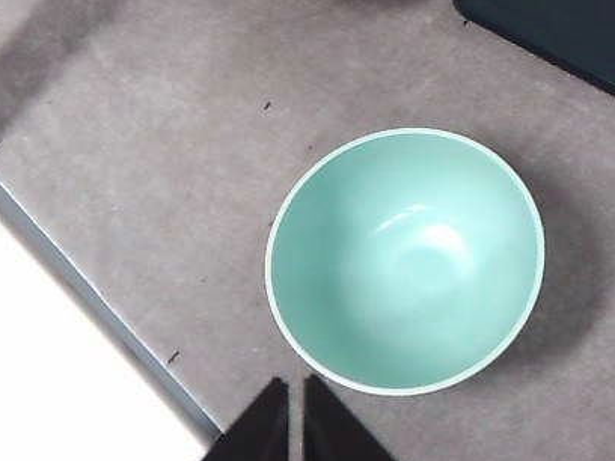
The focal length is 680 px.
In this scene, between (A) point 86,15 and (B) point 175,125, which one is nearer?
(B) point 175,125

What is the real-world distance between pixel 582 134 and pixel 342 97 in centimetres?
13.0

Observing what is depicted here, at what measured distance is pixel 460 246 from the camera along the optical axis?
0.338 meters

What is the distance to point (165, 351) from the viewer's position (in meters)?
0.375

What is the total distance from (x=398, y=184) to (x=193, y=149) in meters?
0.141

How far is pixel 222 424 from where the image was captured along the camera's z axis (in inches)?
13.76

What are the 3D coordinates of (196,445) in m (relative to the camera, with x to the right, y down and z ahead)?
(-0.058, 0.112, 0.352)

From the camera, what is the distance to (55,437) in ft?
1.250

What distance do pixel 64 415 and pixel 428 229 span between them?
0.230 m

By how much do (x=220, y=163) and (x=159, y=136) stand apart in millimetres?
52

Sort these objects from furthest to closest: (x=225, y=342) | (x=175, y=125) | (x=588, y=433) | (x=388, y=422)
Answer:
(x=175, y=125), (x=225, y=342), (x=388, y=422), (x=588, y=433)

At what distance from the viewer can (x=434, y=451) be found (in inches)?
12.27

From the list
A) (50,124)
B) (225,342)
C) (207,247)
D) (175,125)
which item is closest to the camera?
(225,342)

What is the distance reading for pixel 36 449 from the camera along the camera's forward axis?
38.2 cm

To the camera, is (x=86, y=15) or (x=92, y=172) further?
(x=86, y=15)

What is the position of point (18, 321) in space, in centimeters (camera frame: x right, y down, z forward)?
(-17.9, 5.7, 41.8)

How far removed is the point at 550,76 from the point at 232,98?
183 mm

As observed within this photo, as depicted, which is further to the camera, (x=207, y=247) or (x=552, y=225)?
(x=207, y=247)

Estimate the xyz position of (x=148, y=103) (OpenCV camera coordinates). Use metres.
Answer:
(-0.103, -0.083, 0.441)

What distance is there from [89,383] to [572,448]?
0.255 metres

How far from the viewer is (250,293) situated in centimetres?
37.0

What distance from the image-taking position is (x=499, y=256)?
0.322 meters

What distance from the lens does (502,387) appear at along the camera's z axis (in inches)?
12.24
